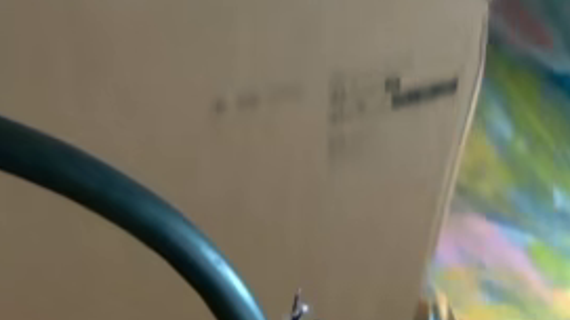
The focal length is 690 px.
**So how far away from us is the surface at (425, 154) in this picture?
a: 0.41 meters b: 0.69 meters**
b

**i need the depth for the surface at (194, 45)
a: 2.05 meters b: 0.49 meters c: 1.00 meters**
b

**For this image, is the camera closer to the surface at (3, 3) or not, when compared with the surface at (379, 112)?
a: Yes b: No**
a

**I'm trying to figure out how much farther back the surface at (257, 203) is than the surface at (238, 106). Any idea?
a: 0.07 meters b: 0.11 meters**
b

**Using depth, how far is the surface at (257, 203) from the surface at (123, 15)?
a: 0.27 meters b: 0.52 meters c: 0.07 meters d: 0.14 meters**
a

